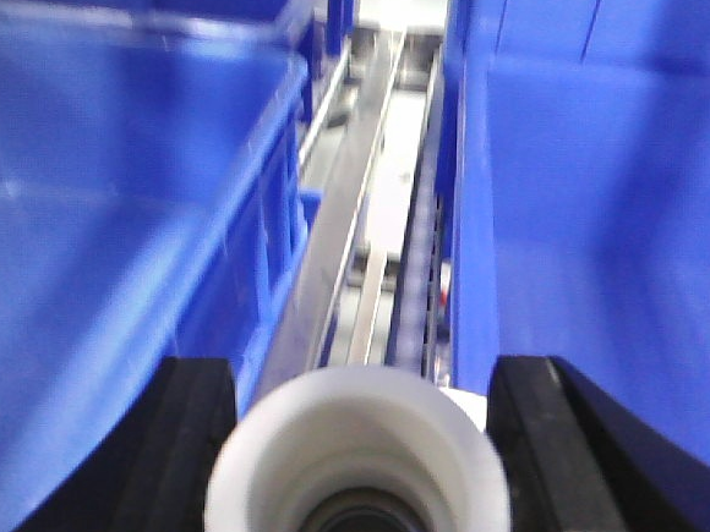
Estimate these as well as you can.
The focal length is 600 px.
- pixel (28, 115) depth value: 0.536 metres
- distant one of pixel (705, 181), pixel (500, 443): Pixel (705, 181)
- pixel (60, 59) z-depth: 0.503 metres
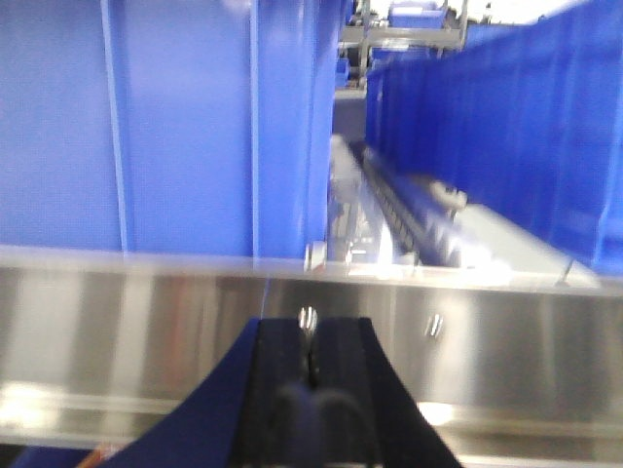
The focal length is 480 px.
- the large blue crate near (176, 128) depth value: 0.243 metres
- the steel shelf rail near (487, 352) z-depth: 0.238 metres
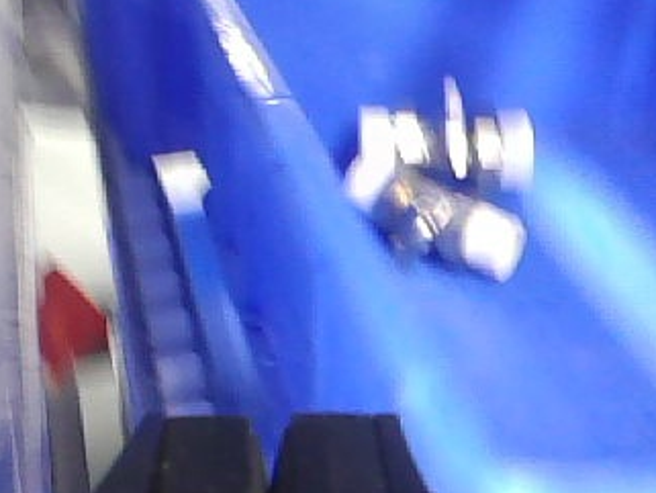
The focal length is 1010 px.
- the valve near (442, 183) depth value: 0.595 metres
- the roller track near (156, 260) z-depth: 0.556 metres
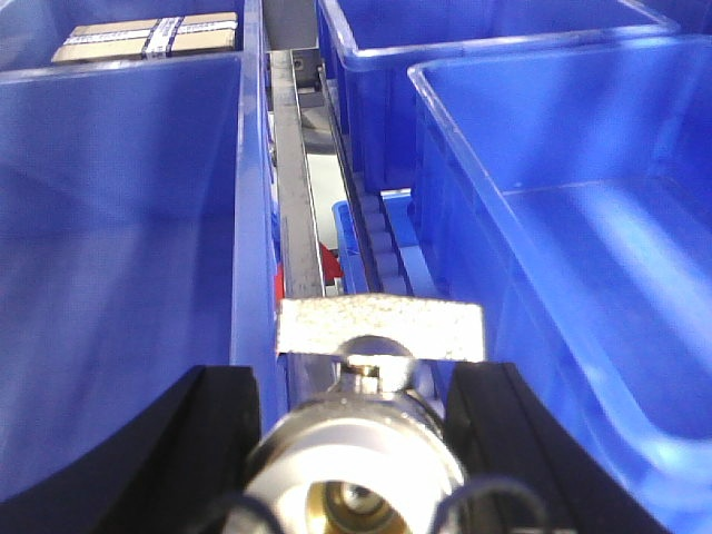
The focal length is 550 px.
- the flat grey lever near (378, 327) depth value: 0.120 metres
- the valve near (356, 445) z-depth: 0.091 metres
